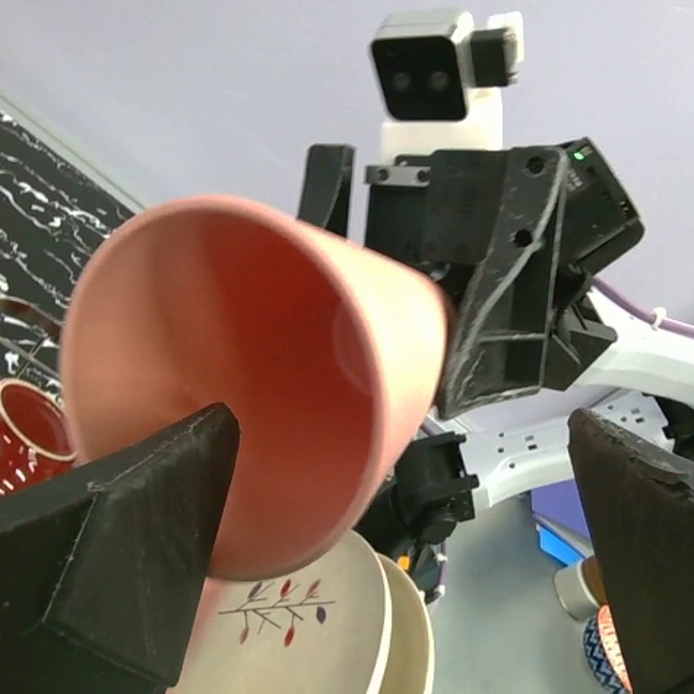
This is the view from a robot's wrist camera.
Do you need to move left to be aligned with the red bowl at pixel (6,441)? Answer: Yep.
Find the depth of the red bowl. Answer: About 0.296 m.
